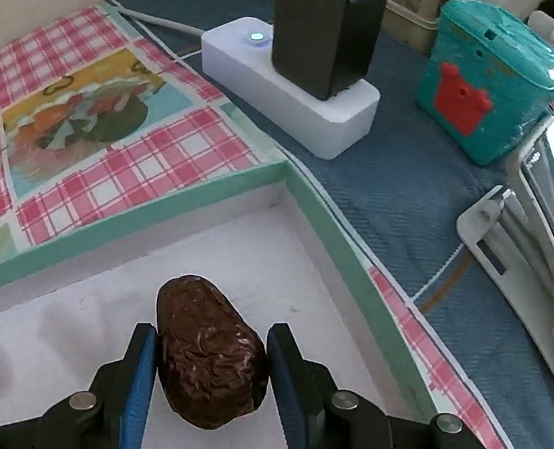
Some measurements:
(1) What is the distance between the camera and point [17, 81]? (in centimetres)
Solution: 23 centimetres
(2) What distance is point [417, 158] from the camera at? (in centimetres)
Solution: 21 centimetres
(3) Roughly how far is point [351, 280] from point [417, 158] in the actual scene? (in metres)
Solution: 0.11 metres
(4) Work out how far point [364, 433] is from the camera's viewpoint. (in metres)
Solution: 0.07 metres
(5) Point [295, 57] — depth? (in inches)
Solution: 7 inches
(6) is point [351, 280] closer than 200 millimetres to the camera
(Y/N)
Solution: Y
